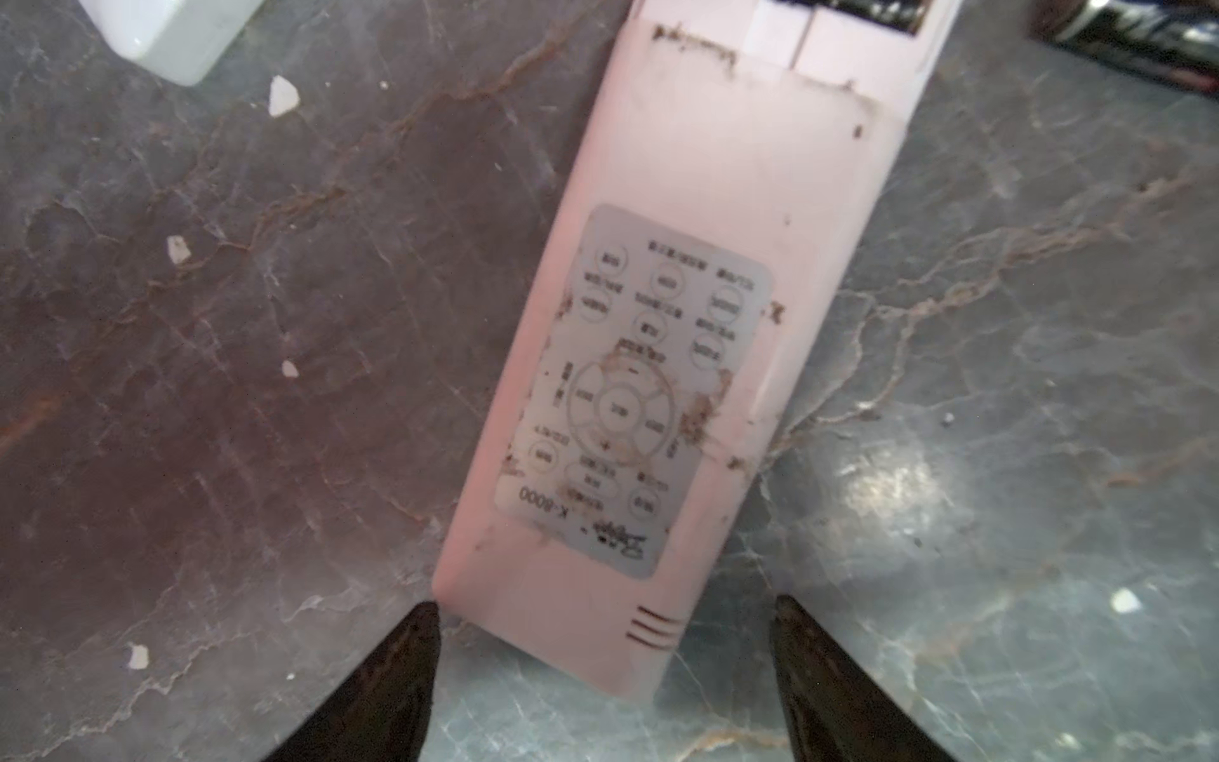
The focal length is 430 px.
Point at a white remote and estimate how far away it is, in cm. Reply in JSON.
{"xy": [755, 101], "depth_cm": 7.7}
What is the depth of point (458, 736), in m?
0.115
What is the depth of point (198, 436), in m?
0.120
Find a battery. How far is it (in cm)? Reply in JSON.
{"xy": [1098, 33], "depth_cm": 7.8}
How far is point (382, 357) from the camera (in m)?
0.108
